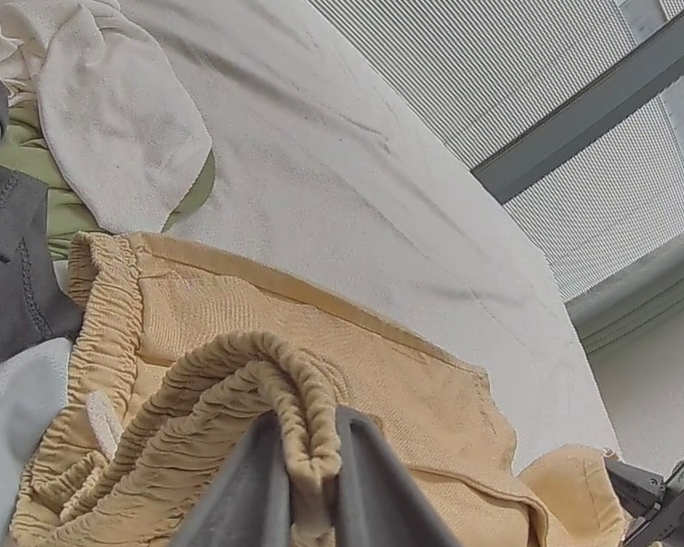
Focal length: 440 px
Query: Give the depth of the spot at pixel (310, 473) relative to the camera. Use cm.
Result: 7.0
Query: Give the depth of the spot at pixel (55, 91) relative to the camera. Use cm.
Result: 20.9
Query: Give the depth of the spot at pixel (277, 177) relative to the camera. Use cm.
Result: 41.5
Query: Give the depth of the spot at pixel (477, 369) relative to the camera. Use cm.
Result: 52.9
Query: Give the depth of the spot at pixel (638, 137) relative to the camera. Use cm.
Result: 129.6
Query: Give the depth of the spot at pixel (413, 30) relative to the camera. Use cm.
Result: 111.3
